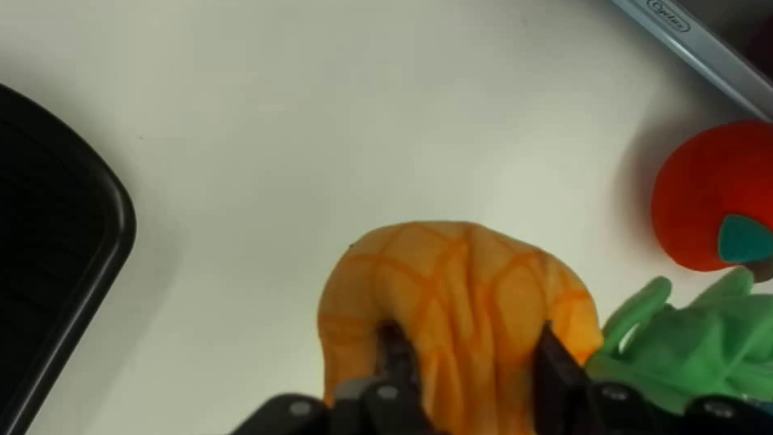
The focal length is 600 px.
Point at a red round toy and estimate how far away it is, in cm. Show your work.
Location: (734, 180)
Edge pixels: (722, 125), (751, 260)
Size in pixels = sqrt((751 - 722)^2 + (260 - 125)^2) = 138 px
True size ≈ 7.2 cm
Distance = focal length * true size / size in pixels = 600 * 7.2 / 138 = 31.3 cm
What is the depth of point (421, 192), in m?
0.347
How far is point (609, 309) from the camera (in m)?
0.372
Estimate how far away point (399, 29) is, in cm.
33.1
